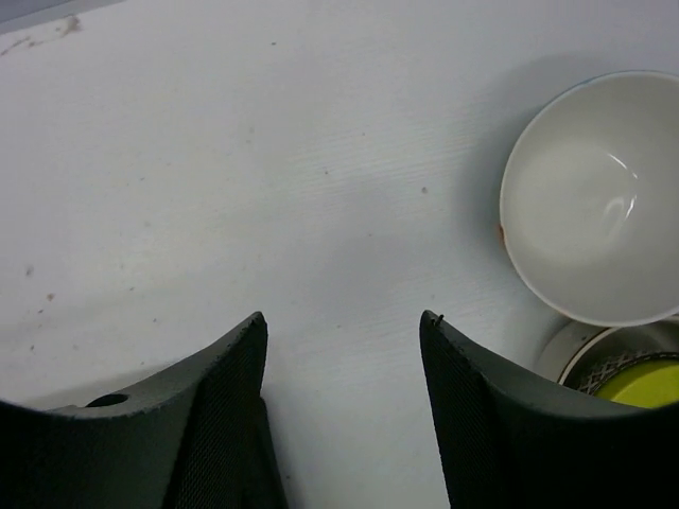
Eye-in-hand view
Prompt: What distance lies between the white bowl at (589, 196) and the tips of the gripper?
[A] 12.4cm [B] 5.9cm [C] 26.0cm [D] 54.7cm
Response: [C]

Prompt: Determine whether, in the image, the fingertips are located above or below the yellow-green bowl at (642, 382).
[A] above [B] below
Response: [A]

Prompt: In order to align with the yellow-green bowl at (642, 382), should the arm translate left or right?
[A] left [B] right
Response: [B]

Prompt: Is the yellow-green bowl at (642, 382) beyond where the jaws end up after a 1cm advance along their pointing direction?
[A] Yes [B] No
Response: [A]

